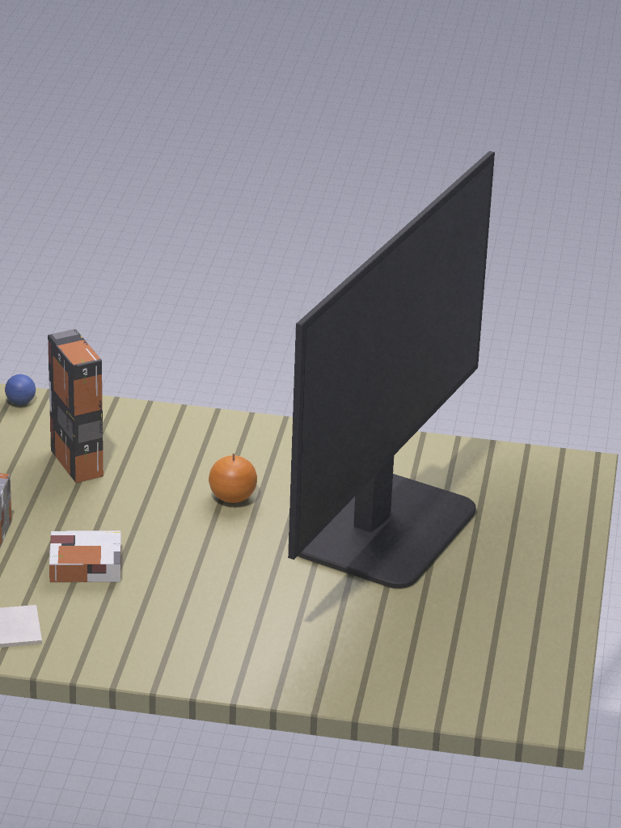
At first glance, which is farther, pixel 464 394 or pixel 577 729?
pixel 464 394

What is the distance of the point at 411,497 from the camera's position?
3.212 metres

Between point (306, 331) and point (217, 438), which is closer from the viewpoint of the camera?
point (306, 331)

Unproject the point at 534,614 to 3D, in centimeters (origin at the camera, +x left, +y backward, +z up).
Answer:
(-27.0, -302.3, -24.1)

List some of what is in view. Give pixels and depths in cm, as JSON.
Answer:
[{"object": "ball", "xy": [20, 389], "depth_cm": 336.5}, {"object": "box", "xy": [85, 556], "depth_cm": 304.7}]

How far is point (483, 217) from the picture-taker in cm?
316.2

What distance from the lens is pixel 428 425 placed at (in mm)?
4717

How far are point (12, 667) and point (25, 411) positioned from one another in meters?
0.562

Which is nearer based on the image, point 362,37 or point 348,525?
point 348,525

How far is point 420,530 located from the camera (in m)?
3.148

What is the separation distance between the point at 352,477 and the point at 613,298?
225.3cm

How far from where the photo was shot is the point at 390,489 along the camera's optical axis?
315.9 cm

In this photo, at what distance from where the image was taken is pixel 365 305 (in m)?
2.891

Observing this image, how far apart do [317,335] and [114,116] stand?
312.9cm

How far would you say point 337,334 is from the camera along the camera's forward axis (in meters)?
2.842

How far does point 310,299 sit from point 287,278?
0.099 m

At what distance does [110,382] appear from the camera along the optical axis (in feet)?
15.787

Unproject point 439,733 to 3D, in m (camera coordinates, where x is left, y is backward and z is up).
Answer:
(-0.146, -2.828, -0.361)
